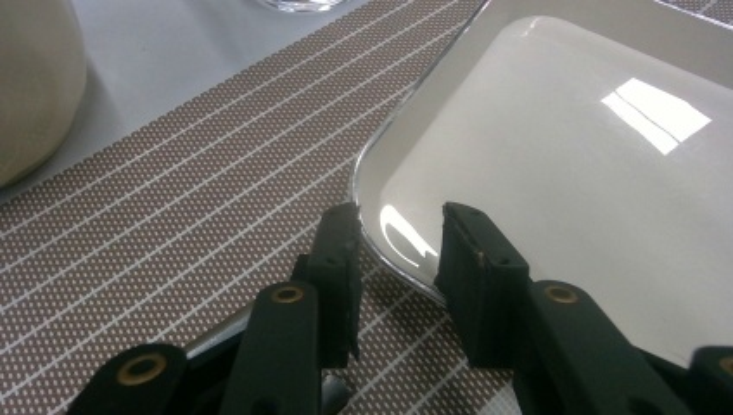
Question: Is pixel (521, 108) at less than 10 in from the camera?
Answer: Yes

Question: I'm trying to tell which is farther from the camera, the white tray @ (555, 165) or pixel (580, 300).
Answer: The white tray @ (555, 165)

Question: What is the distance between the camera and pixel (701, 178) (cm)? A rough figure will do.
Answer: Approximately 13 cm

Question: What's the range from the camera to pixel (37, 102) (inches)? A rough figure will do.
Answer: Approximately 4 in

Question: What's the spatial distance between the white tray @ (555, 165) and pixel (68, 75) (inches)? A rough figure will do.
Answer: Approximately 7 in

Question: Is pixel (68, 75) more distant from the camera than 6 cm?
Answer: Yes

